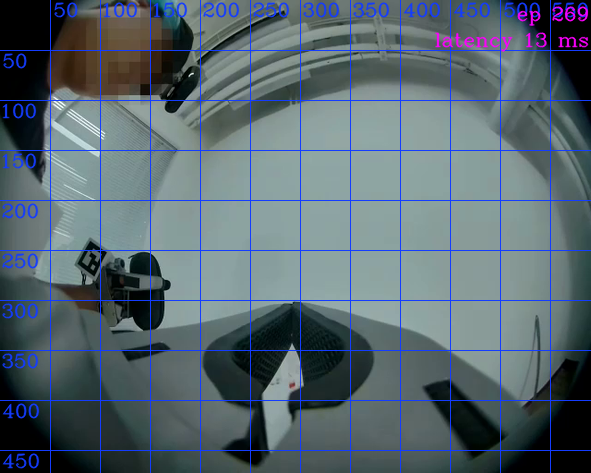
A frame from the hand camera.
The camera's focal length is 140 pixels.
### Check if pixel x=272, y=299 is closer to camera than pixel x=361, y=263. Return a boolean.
false

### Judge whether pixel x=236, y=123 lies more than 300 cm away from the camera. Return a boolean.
false

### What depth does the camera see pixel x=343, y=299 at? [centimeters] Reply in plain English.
Depth: 46.9 cm.

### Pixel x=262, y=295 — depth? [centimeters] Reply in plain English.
About 58.0 cm.

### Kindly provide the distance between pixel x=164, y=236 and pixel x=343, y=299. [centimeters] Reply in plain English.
Close to 145.8 cm.

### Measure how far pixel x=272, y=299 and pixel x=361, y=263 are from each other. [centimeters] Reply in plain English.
roughly 38.8 cm

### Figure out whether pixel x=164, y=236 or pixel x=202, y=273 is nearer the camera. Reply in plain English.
The closer one is pixel x=202, y=273.

